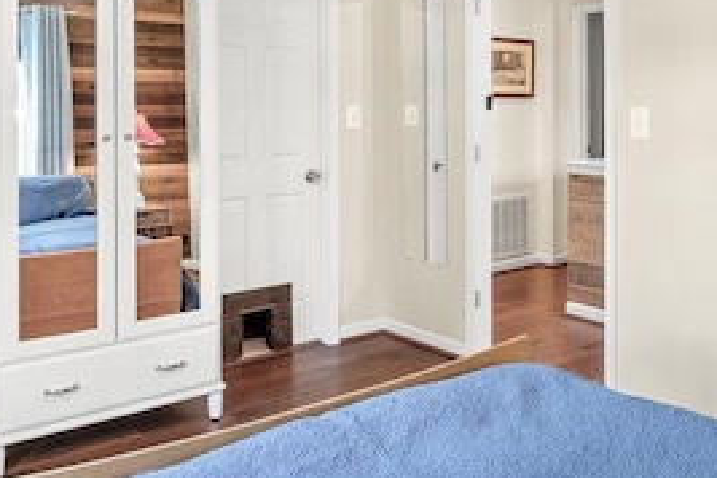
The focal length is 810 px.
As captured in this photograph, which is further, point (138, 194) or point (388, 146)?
point (388, 146)

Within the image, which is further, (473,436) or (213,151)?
(213,151)

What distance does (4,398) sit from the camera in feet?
10.3

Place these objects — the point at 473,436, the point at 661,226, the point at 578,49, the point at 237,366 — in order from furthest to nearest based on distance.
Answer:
the point at 578,49 → the point at 237,366 → the point at 661,226 → the point at 473,436

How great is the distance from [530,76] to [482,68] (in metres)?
2.40

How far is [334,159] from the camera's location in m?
4.47

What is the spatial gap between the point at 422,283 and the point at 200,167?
1524 mm

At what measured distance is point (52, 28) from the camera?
311 cm

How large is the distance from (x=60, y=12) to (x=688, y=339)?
2.65 metres

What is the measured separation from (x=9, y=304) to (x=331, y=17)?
2.19 metres

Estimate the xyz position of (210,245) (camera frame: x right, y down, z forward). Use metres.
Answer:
(-0.59, 0.02, 3.55)

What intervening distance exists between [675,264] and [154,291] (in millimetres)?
2069

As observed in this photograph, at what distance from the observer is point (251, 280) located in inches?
174

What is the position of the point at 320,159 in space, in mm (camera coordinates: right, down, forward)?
(-181, -441, 4496)

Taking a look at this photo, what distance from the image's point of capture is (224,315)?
4.30m

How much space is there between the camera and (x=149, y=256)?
11.2 ft

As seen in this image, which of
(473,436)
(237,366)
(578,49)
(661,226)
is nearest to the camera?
(473,436)

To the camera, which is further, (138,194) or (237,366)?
(237,366)

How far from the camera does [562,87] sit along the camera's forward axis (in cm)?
633

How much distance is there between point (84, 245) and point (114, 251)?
0.11m

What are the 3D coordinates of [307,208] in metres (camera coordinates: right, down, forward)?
(-0.25, -0.18, 4.53)

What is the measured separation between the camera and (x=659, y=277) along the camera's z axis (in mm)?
3131

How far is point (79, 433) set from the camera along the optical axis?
3.50 metres
